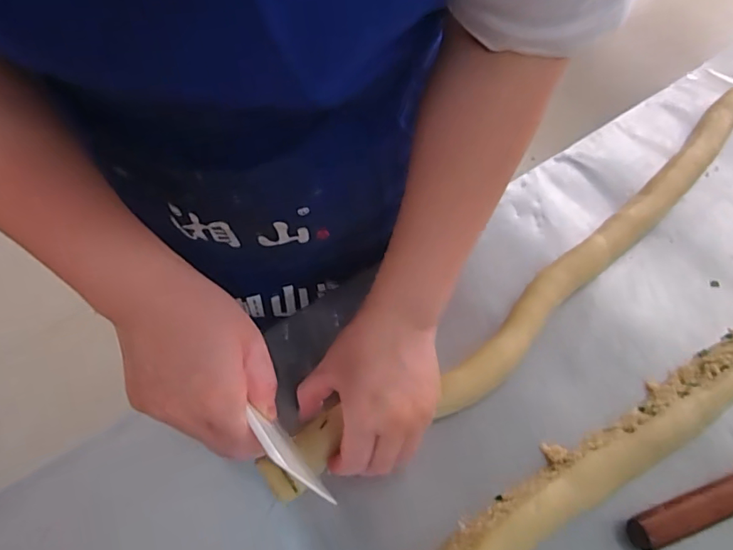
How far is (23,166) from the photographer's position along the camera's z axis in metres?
0.284

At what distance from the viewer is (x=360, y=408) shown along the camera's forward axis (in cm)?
34.0

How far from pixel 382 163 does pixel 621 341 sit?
0.911 ft

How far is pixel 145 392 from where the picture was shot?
300 millimetres

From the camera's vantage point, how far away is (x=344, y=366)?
360 millimetres

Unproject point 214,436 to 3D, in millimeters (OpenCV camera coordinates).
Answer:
(-90, 97, 300)

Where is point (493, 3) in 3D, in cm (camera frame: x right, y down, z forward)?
(7.1, -14.9, 27.7)

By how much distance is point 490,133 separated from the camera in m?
0.332

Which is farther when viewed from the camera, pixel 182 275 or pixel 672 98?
pixel 672 98

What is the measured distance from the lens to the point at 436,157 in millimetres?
349

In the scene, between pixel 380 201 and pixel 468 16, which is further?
pixel 380 201

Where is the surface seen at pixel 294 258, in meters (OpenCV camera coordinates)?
(-0.067, -0.014, 0.478)

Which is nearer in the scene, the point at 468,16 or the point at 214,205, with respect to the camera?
the point at 468,16

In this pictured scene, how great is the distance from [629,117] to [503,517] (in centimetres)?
49.7

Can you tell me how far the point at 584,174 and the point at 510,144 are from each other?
0.275m

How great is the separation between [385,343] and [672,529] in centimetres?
26.1

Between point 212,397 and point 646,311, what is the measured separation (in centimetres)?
40.5

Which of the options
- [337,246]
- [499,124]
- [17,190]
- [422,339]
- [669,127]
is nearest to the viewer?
[17,190]

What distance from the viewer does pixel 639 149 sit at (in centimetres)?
57.8

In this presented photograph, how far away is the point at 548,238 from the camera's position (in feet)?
1.684

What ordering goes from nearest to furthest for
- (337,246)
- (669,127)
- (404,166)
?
(404,166), (337,246), (669,127)

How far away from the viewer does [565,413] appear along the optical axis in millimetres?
427

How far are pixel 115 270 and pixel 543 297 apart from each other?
345 millimetres
